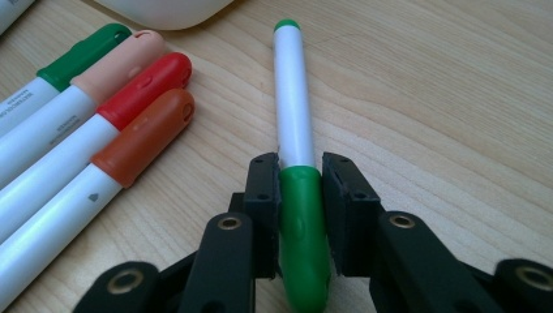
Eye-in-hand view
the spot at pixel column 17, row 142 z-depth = 11.0 cm
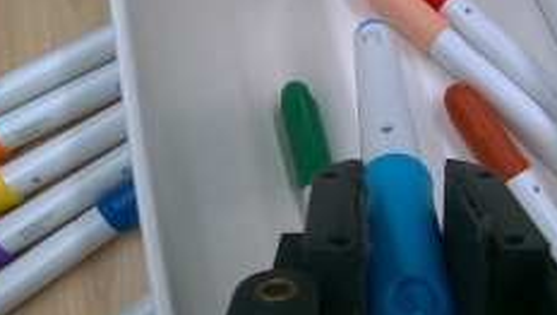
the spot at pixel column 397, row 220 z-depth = 9.7 cm
